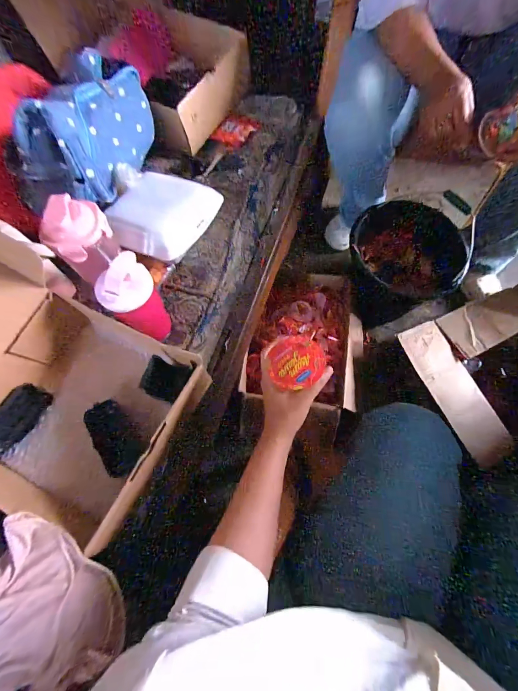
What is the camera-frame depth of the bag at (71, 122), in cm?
53.5
